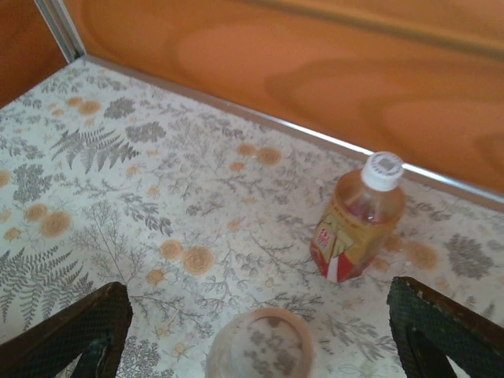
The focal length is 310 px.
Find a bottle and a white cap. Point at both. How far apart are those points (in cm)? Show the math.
Bottle: pixel (365, 210), depth ~ 26.9 cm
White cap: pixel (382, 171), depth ~ 24.3 cm
Offset in the image plane ~ 3.3 cm
Depth offset = 26.9 - 24.3 = 2.6 cm
Straight-line distance = sqrt(offset in the image plane**2 + depth offset**2) = sqrt(3.3**2 + 2.6**2) = 4.2 cm
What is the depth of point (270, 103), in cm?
56.4
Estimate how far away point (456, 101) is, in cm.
40.5
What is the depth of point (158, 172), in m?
0.48
